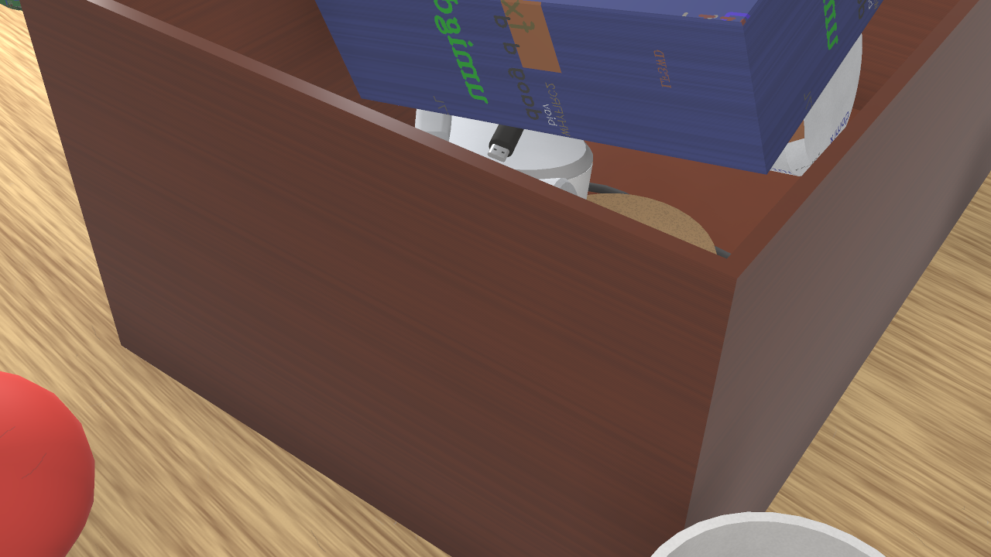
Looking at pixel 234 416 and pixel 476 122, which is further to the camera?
pixel 476 122

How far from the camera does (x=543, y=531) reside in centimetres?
33.0

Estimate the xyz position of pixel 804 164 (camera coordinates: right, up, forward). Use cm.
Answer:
(13.1, 4.8, 45.0)

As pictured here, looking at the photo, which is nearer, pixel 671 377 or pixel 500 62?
pixel 671 377

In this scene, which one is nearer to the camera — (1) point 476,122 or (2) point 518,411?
(2) point 518,411

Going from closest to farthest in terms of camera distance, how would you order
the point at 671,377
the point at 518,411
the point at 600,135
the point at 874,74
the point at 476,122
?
the point at 671,377
the point at 518,411
the point at 600,135
the point at 476,122
the point at 874,74

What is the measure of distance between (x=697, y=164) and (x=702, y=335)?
1.083ft

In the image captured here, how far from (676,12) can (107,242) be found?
231 mm

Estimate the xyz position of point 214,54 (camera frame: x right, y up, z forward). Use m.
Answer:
(-0.080, 0.064, 0.302)

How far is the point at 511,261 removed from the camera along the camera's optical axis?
27.1 centimetres

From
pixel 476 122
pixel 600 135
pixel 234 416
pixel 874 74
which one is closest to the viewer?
pixel 600 135

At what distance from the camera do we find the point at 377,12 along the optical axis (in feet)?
1.371

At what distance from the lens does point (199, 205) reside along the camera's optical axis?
35.2cm

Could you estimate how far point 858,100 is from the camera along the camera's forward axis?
0.603 meters

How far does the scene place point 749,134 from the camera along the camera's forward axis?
1.146 ft

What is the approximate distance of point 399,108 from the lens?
54.4 centimetres

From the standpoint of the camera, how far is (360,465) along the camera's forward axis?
38.0 centimetres

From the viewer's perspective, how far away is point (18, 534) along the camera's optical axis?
326 millimetres

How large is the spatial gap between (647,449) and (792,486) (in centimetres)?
14.7

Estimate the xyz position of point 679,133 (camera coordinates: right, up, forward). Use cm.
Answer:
(6.4, 5.0, 36.8)

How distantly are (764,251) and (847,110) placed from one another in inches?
10.36

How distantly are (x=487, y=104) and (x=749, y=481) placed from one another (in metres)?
0.178

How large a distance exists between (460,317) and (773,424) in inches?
4.32
